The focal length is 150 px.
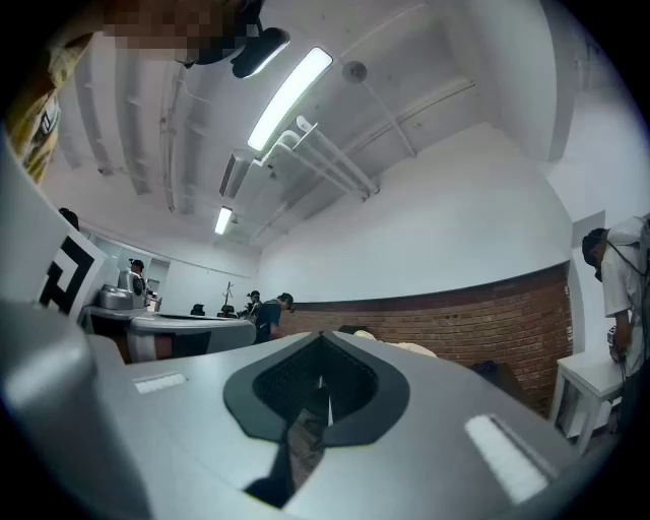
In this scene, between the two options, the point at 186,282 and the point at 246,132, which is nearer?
the point at 246,132

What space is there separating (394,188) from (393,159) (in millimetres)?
415

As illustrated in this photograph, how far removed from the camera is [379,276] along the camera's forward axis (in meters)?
1.583

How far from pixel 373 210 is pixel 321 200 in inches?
40.04

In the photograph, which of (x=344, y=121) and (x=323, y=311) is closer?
(x=344, y=121)

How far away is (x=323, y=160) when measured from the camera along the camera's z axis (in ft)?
4.871

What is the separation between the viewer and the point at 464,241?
1028 millimetres

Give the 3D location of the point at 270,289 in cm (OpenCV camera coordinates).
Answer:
(-129.5, 80.0, 346.9)

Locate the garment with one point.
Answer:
(412, 349)

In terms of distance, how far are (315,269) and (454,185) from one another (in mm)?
2114

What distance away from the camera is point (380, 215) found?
1.751 metres

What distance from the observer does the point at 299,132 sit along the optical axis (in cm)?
144.0

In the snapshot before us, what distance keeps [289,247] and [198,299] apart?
2.735 meters

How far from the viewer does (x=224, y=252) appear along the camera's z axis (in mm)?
3828

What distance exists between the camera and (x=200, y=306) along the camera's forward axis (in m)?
2.913

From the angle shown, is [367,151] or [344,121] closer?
[344,121]

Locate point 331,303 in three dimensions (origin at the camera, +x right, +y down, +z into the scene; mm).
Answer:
(92, 672, 2133)

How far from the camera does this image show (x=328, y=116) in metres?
1.327
